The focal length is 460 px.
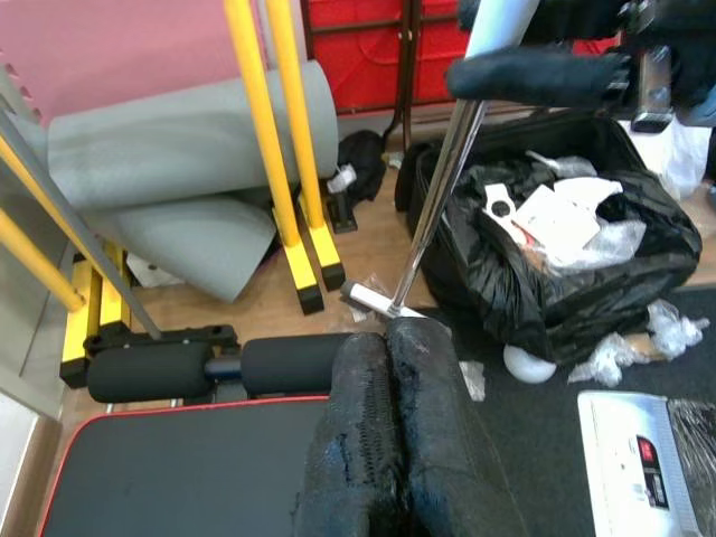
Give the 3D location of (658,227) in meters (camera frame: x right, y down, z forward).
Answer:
(0.571, -0.076, 0.873)

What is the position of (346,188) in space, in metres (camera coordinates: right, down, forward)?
(-0.040, -0.197, 1.140)

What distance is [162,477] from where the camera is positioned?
39.0cm

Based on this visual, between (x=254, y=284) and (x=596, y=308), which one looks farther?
(x=254, y=284)

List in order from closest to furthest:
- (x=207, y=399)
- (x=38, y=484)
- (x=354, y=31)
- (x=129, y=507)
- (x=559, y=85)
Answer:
(x=559, y=85), (x=129, y=507), (x=207, y=399), (x=38, y=484), (x=354, y=31)

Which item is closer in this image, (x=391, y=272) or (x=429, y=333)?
(x=429, y=333)

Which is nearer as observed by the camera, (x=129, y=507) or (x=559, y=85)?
(x=559, y=85)

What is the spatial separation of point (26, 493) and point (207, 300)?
0.456 metres

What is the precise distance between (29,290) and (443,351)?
1140 mm

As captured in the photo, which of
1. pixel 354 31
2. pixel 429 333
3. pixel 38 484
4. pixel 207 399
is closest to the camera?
pixel 429 333

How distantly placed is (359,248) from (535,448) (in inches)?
22.02

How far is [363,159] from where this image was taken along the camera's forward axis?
116.1 cm

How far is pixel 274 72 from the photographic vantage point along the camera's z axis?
0.833 meters

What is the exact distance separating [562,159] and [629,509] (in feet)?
2.182

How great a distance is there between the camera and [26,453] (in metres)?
0.783

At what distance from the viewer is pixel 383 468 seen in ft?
0.202

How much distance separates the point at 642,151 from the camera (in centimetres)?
114.4

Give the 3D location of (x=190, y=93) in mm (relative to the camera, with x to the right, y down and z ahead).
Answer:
(-329, -333, 868)

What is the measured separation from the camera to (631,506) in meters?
0.731

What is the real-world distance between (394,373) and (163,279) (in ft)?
3.381

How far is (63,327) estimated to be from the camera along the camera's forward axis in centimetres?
97.4

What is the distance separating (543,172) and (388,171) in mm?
433

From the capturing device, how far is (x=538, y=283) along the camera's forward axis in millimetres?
774
